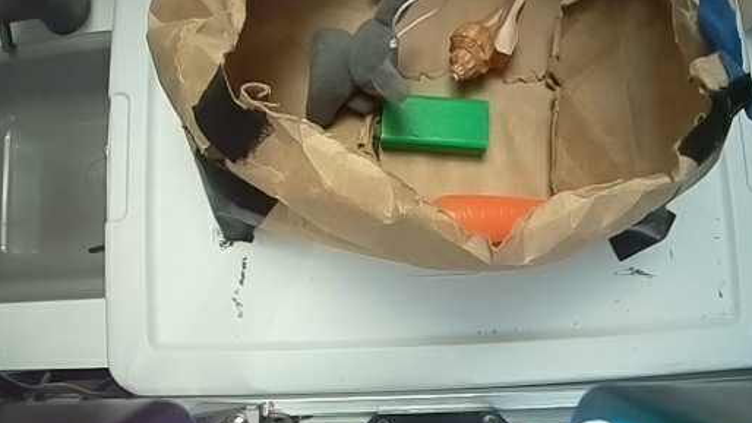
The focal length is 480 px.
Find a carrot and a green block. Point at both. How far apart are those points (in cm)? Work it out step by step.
Carrot: pixel (490, 215), depth ≈ 26.7 cm
Green block: pixel (432, 125), depth ≈ 27.7 cm
Difference across the image ≈ 6.2 cm
Depth difference = 27.7 − 26.7 = 1.0 cm
Straight-line distance = √(difference across the image² + depth difference²) = √(6.2² + 1.0²) = 6.3 cm
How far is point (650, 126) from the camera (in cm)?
28.5
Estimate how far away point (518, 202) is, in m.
0.272
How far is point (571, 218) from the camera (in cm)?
17.2
